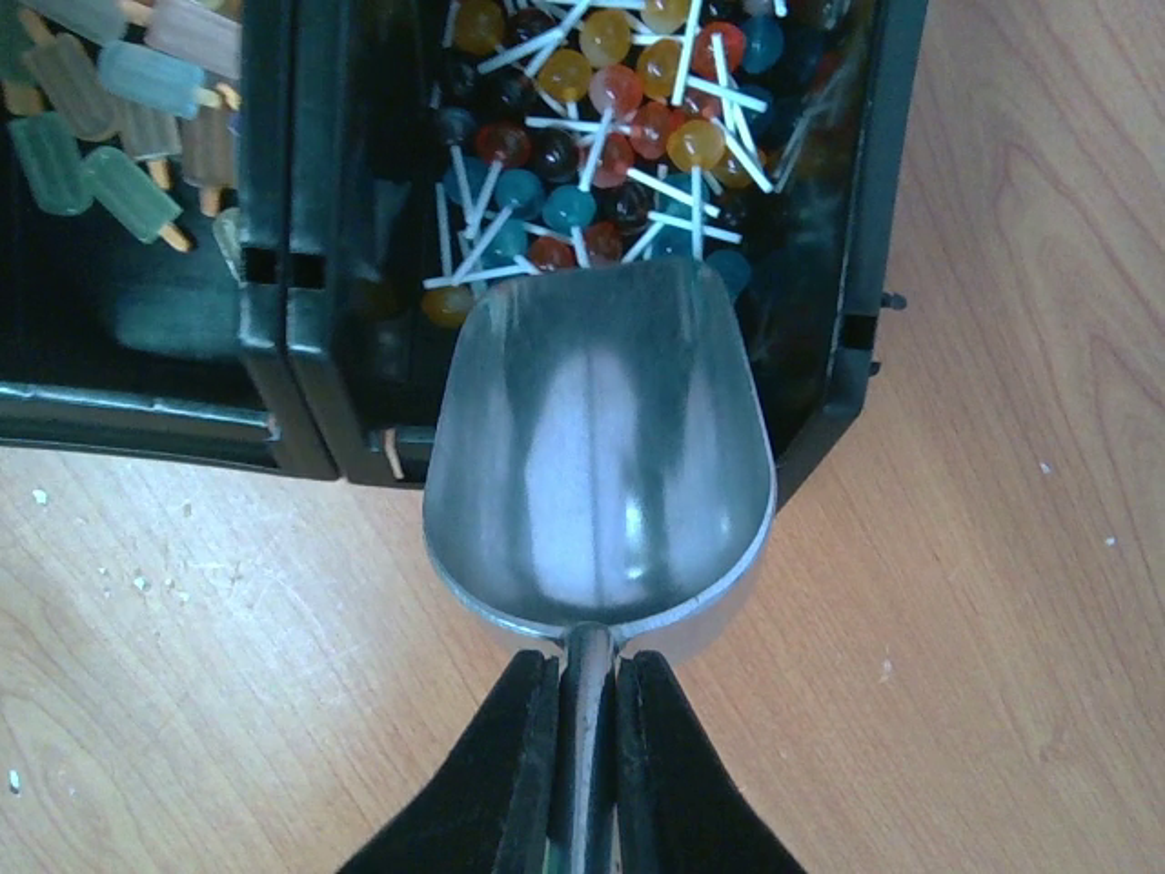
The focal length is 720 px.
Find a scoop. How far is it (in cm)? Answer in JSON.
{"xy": [601, 492], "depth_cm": 11.2}
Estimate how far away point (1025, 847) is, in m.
0.257
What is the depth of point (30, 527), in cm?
23.1
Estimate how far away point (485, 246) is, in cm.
20.1
